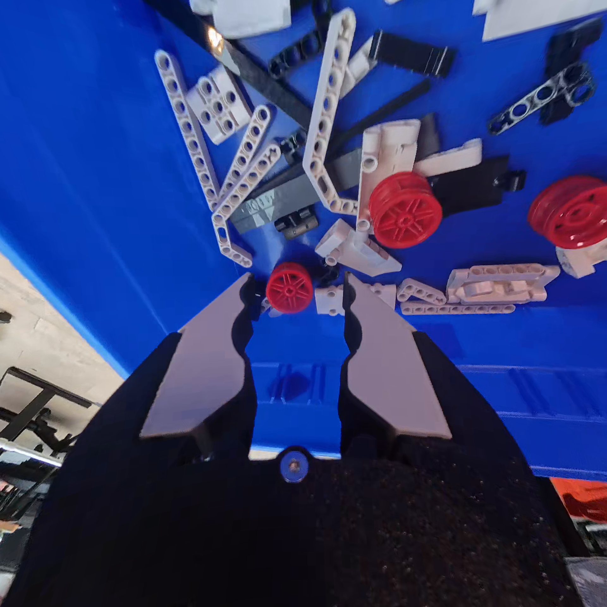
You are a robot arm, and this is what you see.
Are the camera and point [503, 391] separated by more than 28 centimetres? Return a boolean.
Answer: False
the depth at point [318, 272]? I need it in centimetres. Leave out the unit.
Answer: 18.0
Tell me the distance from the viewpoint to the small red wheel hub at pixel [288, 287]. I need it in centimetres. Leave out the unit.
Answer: 16.3
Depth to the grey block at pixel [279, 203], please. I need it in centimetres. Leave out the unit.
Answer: 14.7
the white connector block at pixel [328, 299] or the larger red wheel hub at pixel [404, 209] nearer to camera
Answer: larger red wheel hub
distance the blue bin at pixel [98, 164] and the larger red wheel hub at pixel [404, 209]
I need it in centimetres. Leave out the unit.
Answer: 12.5
